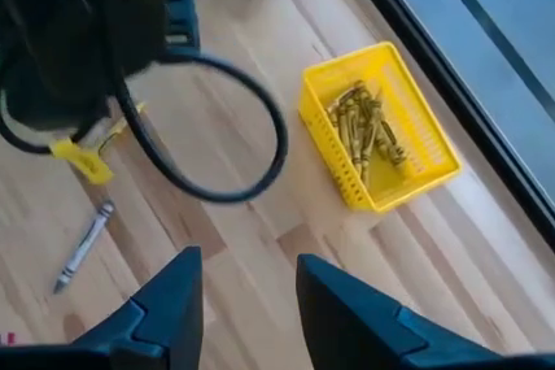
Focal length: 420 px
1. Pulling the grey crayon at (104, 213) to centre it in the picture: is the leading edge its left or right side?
Right.
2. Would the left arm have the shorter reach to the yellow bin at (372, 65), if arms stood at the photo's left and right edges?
No.
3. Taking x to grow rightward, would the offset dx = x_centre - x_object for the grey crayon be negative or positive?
Positive.
